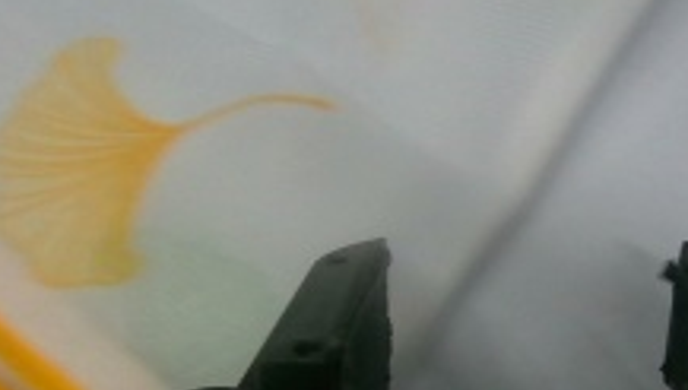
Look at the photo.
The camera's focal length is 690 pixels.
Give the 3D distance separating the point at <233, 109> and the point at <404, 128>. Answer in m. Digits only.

0.040

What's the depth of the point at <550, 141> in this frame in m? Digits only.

0.146

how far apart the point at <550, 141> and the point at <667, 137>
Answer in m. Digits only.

0.028

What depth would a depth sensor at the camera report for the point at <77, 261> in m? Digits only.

0.151

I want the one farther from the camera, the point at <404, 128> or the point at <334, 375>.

point at <404, 128>

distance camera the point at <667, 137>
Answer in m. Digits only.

0.148

